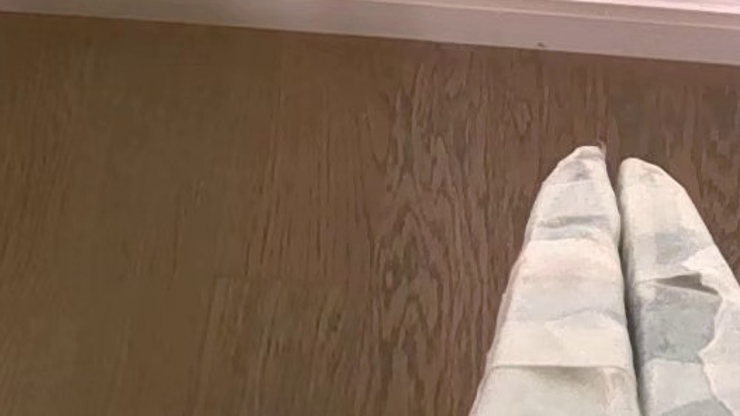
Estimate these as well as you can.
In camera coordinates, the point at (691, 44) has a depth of 72.4 cm.
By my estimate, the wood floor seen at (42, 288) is 76.4 cm from the camera.
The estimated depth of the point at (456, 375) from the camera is 69.2 cm.
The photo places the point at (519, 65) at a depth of 76.4 cm.
